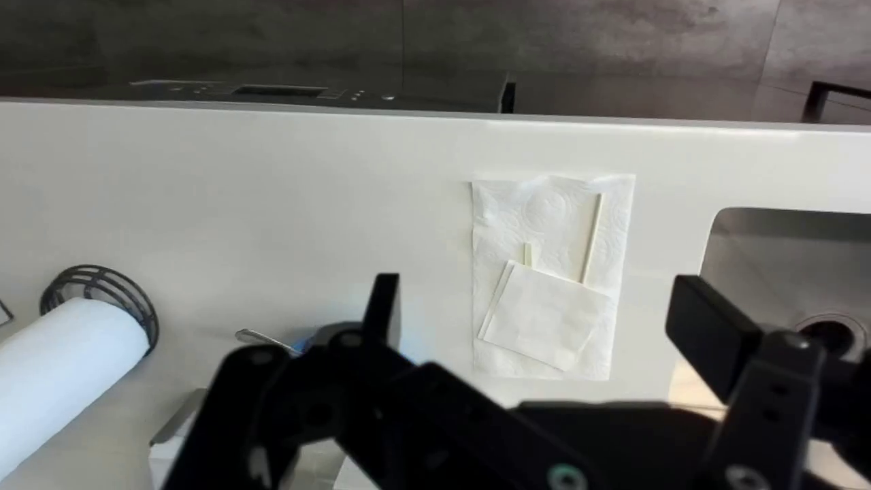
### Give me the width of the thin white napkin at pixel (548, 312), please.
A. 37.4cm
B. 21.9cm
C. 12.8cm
C. 12.8cm

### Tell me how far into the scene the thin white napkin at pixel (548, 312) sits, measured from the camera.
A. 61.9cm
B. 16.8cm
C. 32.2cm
A. 61.9cm

